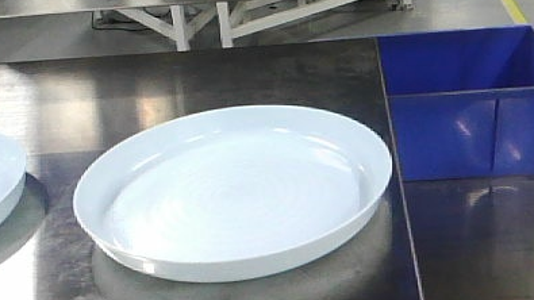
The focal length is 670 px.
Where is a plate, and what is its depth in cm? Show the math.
Pixel: (242, 192)
Edges: (78, 220), (391, 168)
Span in pixels = √((391 - 78)² + (220 - 168)²) = 317 px
Real span ≈ 17.4 cm
Distance from the camera = focal length × real span / span in pixels = 670 × 17.4 / 317 = 36.8 cm
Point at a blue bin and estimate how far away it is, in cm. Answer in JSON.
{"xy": [483, 100], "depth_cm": 110.6}
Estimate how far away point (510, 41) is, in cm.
135.2
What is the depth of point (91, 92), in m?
0.578
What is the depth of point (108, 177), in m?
0.415
